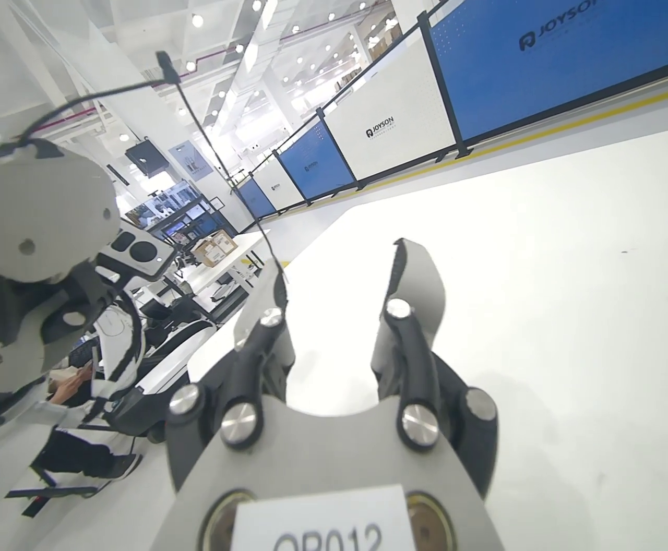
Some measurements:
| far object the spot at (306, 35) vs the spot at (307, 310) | The spot at (306, 35) |
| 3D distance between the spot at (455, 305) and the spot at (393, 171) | 2.77 m |
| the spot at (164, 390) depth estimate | 1.29 m |
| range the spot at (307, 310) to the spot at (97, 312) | 0.30 m |
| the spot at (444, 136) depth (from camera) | 2.18 m |
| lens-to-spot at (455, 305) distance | 0.25 m |
